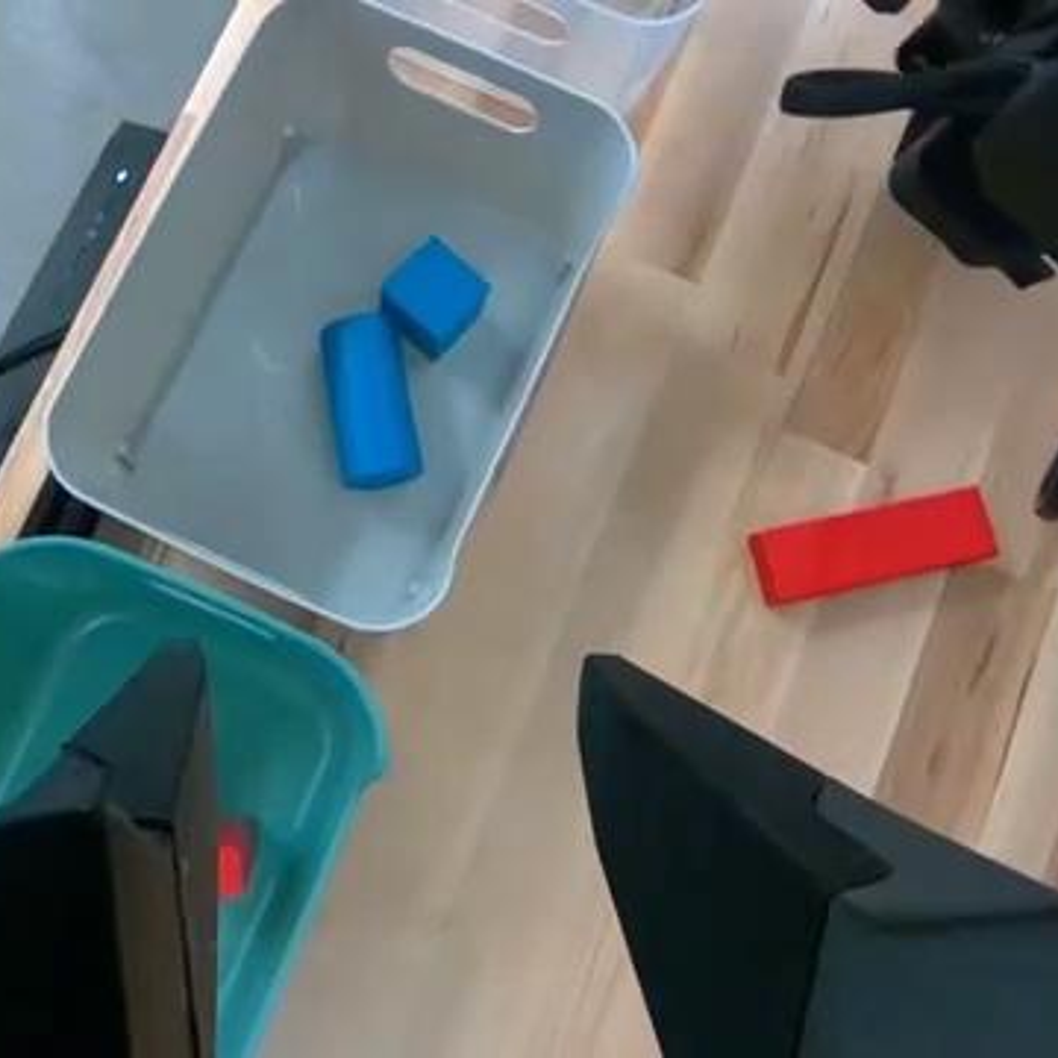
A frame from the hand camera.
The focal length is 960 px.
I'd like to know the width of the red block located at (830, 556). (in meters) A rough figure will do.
Around 0.03 meters.

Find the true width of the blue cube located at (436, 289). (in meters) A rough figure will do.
Around 0.03 meters.

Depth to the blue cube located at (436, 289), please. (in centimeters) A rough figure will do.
Around 35 centimeters.

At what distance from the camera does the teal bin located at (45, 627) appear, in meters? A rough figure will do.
Around 0.35 meters.

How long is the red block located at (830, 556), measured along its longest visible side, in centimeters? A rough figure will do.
Around 9 centimeters.

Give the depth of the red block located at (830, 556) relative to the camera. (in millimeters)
Around 361 millimeters.

